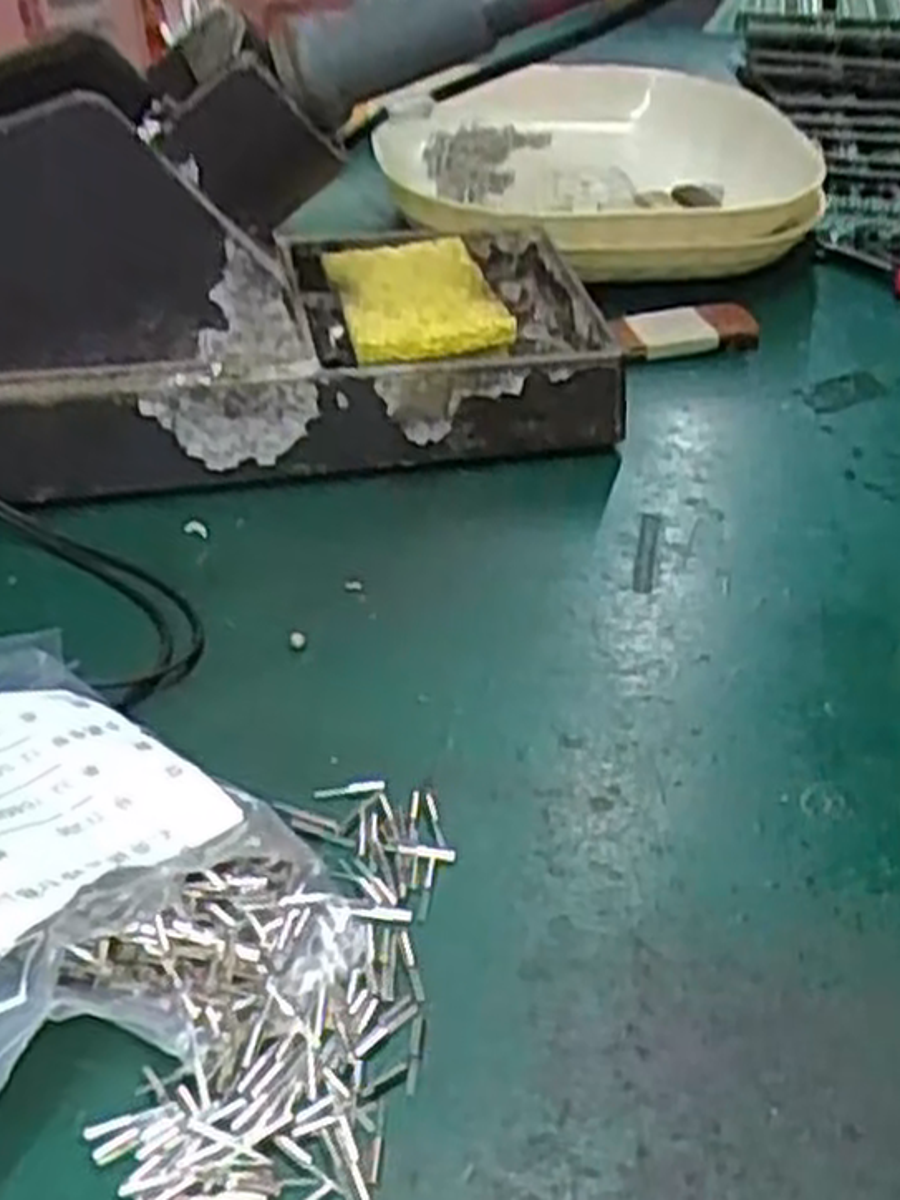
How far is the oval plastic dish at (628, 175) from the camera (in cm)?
42.2
